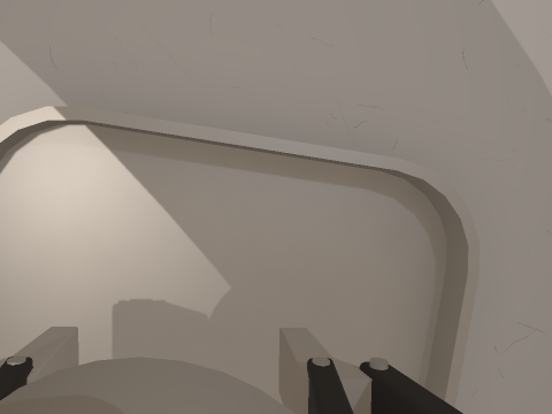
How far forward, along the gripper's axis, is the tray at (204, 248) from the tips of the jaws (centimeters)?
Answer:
6.9 cm
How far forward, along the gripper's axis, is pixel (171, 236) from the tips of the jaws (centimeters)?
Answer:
6.8 cm
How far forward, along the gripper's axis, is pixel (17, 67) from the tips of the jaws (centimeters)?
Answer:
6.5 cm
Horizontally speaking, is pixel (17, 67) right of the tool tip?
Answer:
No
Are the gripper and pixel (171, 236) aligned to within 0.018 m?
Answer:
No
